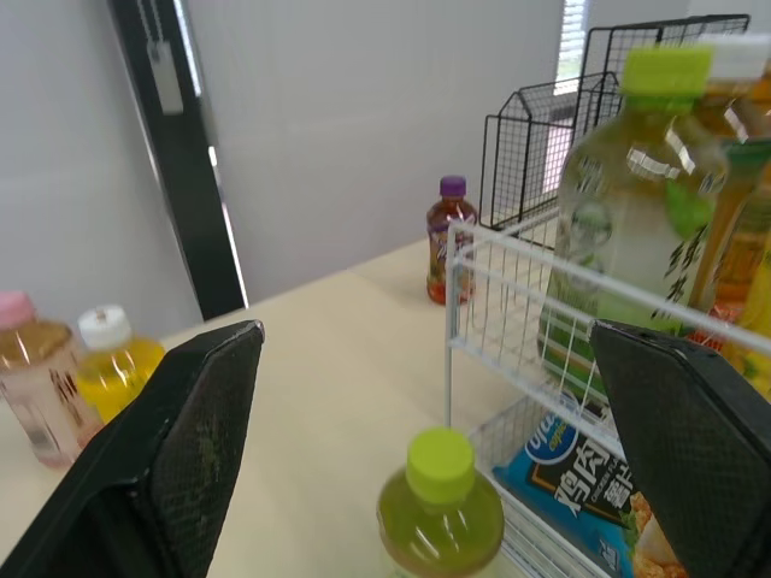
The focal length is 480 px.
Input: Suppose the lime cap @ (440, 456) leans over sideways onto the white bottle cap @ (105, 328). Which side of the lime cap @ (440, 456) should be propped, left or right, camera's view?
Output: Left
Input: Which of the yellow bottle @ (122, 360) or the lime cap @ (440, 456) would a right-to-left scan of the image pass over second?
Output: The yellow bottle
